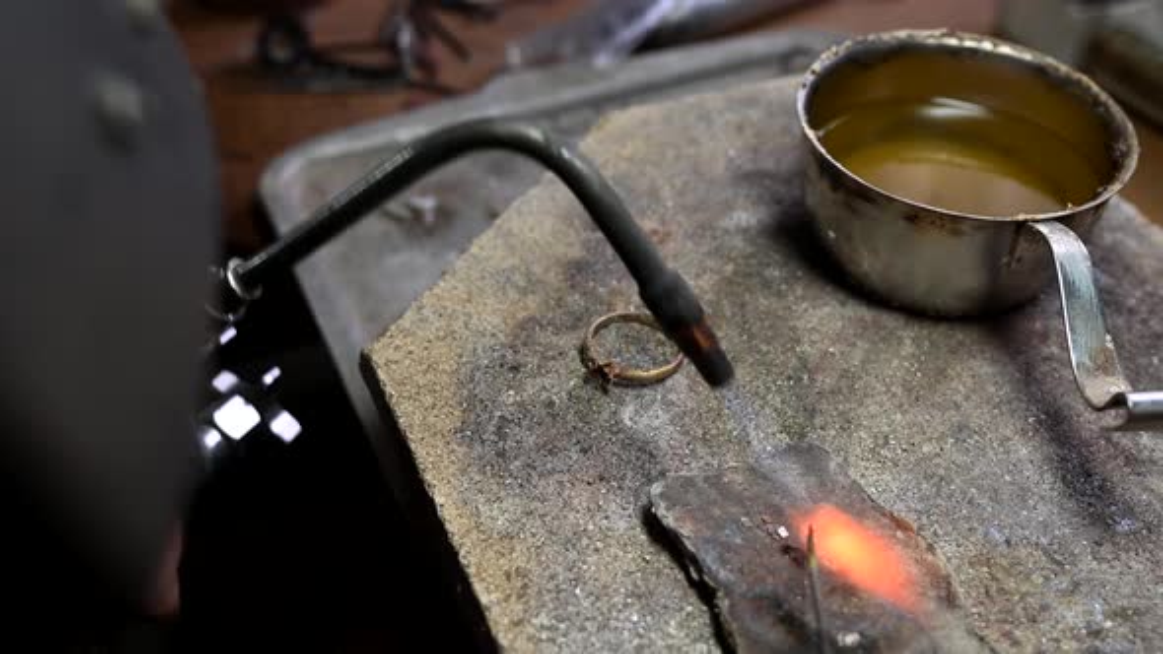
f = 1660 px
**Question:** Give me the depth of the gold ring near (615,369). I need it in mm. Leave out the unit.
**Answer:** 354

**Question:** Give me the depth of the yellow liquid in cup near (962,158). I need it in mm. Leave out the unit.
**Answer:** 393

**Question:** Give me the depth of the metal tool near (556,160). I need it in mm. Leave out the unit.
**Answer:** 312

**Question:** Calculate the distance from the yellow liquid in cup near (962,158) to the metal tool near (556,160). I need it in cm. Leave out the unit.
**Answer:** 12.5

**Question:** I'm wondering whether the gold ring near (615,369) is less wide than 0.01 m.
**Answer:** No

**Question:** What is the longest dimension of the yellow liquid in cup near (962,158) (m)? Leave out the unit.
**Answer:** 0.067

